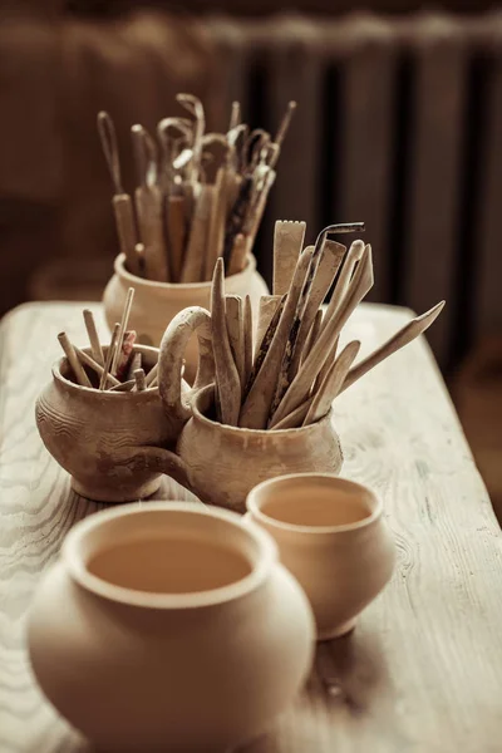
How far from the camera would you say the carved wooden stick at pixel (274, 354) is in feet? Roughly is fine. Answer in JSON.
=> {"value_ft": 4}
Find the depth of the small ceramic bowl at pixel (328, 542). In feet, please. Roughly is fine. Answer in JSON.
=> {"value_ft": 4}
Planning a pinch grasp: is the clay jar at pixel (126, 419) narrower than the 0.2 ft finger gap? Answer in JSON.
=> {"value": false}
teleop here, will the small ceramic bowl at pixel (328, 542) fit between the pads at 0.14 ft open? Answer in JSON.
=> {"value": false}
